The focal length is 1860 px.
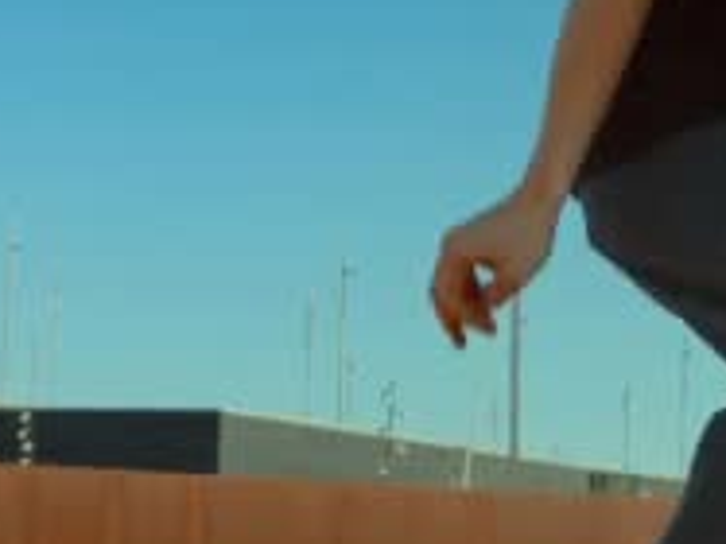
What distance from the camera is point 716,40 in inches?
94.6

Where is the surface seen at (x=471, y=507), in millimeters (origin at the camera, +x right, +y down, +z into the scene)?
(1043, 2274, 18023)

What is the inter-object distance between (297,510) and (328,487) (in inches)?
14.9

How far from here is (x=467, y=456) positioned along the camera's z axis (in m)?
48.0

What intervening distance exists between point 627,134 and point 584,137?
125 millimetres

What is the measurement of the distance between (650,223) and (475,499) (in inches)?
622

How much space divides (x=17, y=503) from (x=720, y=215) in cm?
1425

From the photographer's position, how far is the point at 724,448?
2.13 metres

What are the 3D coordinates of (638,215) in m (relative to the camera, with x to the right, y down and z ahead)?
(0.36, -0.07, 2.41)

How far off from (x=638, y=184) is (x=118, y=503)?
47.4 ft

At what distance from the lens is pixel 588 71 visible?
7.57 feet

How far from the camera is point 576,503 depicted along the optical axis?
61.3ft

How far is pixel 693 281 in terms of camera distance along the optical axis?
7.71ft

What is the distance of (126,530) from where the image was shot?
16.5 metres

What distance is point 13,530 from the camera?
52.3 feet

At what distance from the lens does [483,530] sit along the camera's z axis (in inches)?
712

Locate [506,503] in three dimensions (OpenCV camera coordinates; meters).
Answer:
(1.40, 2.28, 18.29)
